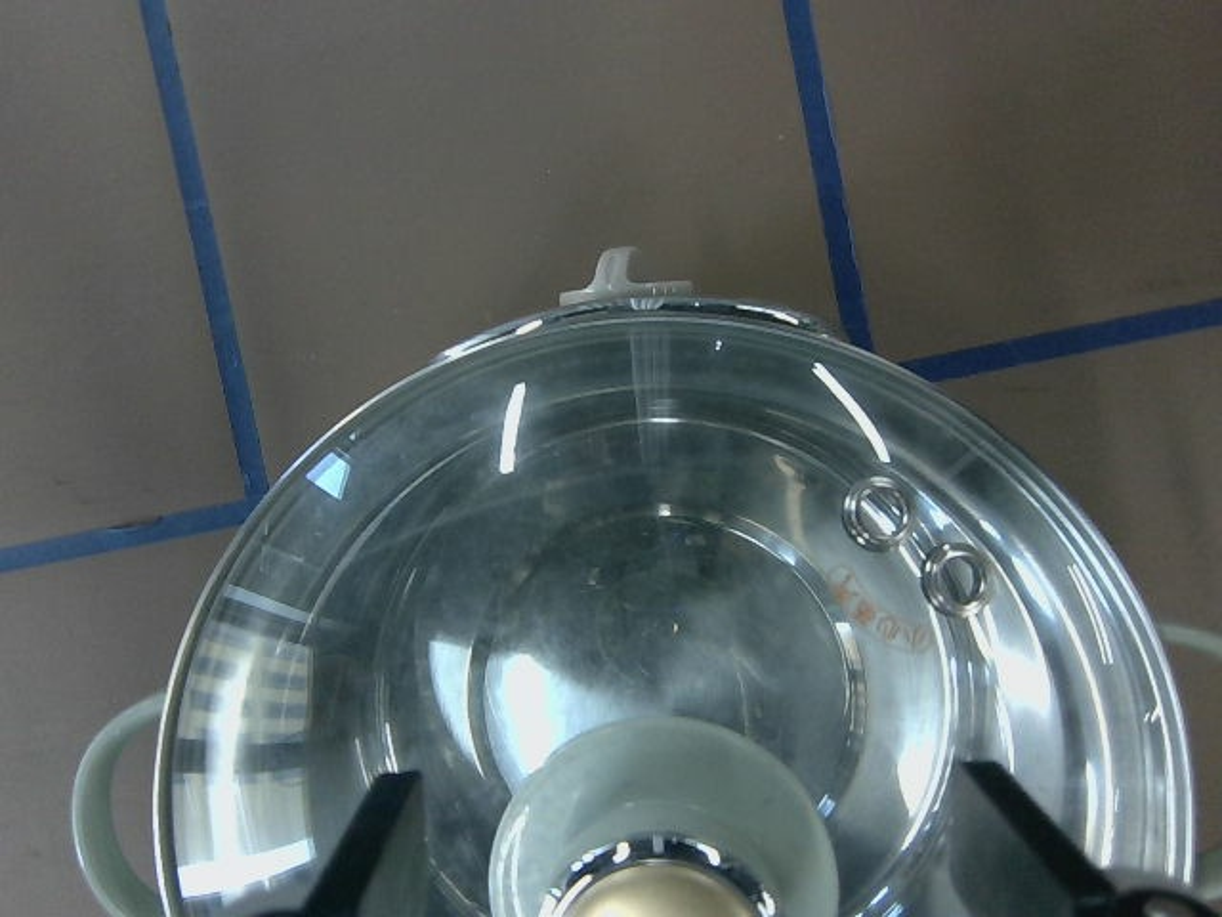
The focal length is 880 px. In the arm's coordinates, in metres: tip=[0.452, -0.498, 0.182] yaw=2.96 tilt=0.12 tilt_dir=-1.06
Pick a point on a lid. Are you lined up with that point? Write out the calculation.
Lid: pixel (634, 507)
Going straight down, the gripper lands at: (682, 756)
Gap right in the picture: about -0.016 m
Gap up in the picture: about 0.043 m
Picture right, in the arm's axes = (cos(yaw), sin(yaw)) = (cos(2.96), sin(2.96)) = (-0.984, 0.181)
Picture up, in the arm's axes = (-sin(yaw), cos(yaw)) = (-0.181, -0.984)
Move = gap right * picture right + gap up * picture up = -0.016 * (-0.984, 0.181) + 0.043 * (-0.181, -0.984) = (0.008, -0.045) m
Goal = tip + move = (0.452, -0.498) + (0.008, -0.045) = (0.460, -0.543) m
Distance to move = sqrt(0.008^2 + (-0.045)^2) = 0.046 m
Lined up (within 0.02 m)? 0.046 >= 0.02, so no
